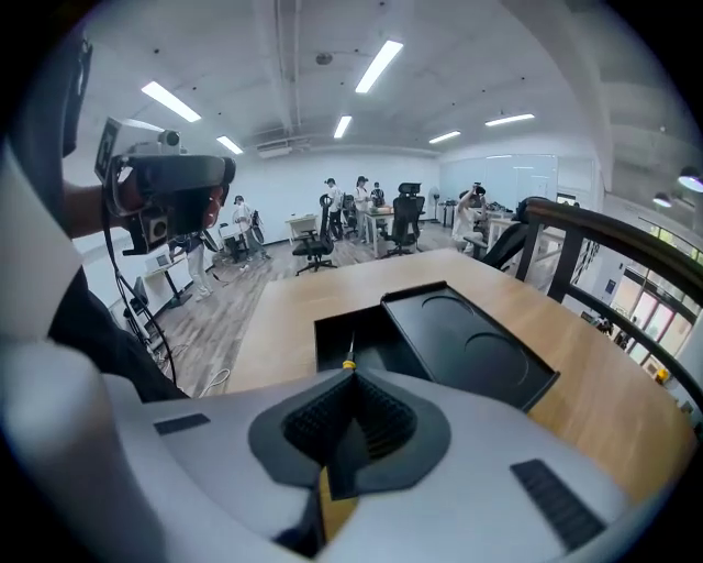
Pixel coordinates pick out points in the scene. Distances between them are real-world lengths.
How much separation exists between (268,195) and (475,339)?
5497 mm

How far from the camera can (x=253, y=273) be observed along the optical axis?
9.798 feet

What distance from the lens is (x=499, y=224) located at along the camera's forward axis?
5.210 ft

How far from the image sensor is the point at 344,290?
1.578 feet

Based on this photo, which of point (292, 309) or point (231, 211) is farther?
point (231, 211)

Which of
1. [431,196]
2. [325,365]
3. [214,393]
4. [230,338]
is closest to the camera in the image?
[325,365]

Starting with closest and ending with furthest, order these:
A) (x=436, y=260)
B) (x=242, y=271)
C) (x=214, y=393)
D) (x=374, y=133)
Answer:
(x=436, y=260), (x=214, y=393), (x=242, y=271), (x=374, y=133)

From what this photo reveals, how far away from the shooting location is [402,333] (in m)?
0.22

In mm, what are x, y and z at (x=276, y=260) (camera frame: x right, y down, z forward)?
(-1765, -565, 3535)

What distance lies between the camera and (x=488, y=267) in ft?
1.69

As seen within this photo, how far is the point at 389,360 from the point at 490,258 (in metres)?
0.86

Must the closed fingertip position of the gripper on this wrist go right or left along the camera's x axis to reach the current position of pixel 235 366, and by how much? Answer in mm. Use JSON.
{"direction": "left", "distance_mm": 221}

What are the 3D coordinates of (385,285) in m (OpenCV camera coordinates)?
(0.091, 0.001, 0.483)

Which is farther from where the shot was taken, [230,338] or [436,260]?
[230,338]

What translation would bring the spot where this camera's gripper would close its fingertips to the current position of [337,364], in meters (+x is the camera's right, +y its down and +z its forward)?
(-0.020, 0.078, 0.151)

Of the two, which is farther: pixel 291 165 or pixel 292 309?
pixel 291 165

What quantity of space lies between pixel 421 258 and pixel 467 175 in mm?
5780

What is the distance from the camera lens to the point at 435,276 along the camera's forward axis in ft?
1.62

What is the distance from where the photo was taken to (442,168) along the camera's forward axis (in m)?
4.77

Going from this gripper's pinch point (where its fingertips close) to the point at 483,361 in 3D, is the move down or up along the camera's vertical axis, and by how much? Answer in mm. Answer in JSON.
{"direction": "down", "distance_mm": 37}

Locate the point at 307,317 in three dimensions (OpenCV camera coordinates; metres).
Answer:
(-0.113, 0.077, 0.386)

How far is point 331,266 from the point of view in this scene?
8.762ft

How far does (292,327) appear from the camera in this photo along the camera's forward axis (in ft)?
1.18

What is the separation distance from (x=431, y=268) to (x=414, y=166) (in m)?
5.95

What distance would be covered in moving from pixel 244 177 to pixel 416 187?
189.27 inches

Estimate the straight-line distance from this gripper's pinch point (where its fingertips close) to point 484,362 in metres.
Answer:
0.17

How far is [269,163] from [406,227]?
445.8cm
